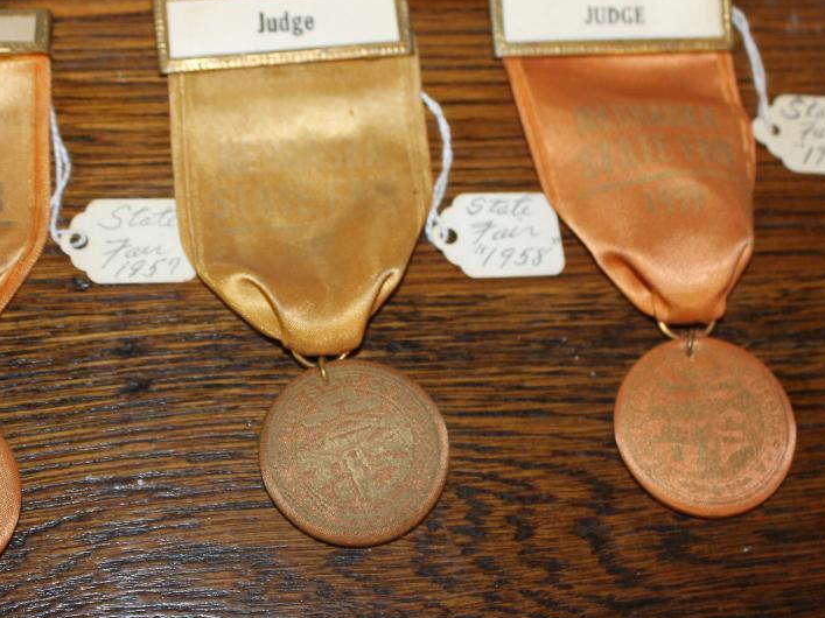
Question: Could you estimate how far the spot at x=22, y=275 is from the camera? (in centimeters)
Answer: 28.3 cm

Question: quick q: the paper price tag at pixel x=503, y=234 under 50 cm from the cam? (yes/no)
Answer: Yes

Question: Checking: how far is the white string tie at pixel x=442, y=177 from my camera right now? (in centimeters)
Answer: 30.0 cm

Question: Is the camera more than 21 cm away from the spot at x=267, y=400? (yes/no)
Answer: Yes

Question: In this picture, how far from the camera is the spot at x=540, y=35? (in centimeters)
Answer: 30.9 cm

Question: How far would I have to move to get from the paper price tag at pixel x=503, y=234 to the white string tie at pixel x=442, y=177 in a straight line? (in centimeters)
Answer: 1.7 cm

